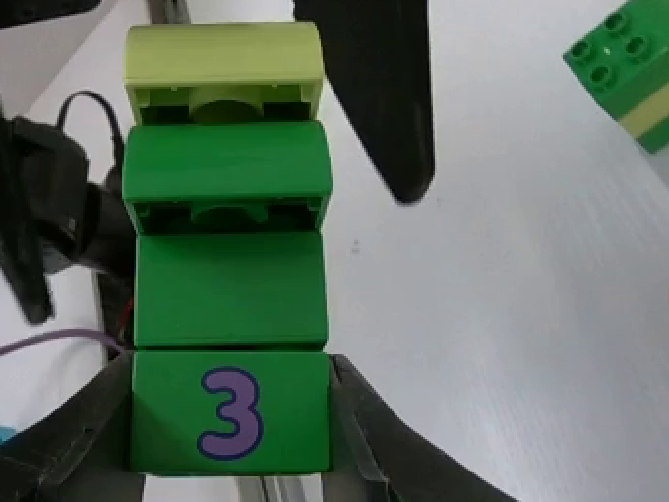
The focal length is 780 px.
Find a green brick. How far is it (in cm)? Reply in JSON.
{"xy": [215, 412], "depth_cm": 12.0}
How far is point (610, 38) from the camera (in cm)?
31.2
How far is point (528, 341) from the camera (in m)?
0.363
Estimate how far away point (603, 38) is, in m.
0.314
